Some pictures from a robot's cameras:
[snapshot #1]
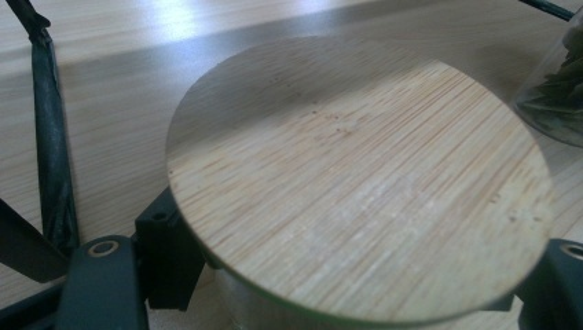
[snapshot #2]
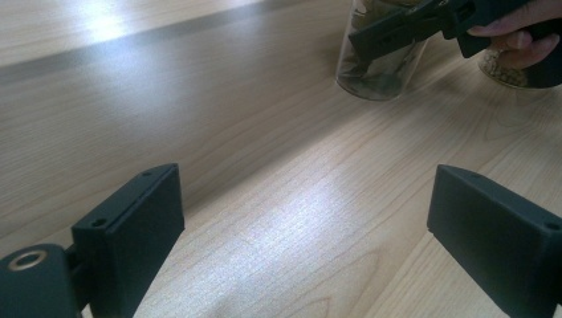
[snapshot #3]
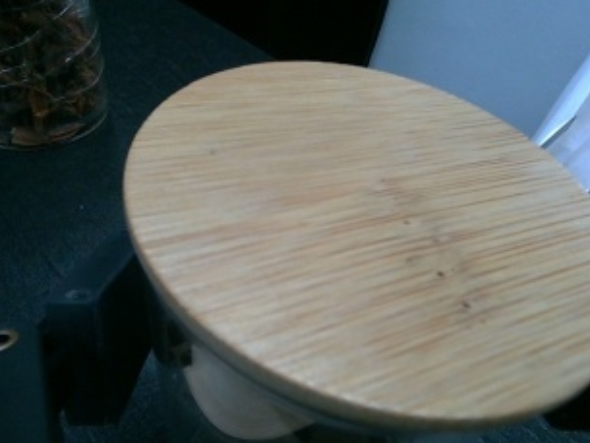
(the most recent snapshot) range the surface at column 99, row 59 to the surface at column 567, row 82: 156.9 cm
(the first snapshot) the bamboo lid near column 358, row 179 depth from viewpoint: 4.4 cm
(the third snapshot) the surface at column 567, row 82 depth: 136.7 cm
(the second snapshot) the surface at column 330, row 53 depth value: 29.1 cm
